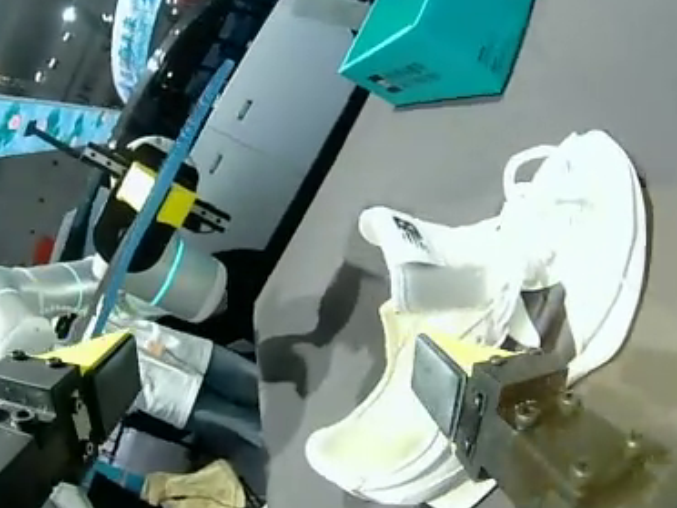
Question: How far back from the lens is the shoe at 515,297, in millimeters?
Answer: 185 millimeters.

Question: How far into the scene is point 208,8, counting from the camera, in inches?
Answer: 85.9 inches.

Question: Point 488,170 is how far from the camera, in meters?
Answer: 0.399 meters.

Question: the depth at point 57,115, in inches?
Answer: 188.4 inches.

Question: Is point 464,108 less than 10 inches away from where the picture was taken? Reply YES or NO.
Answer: NO.

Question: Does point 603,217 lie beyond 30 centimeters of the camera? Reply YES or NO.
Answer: NO.

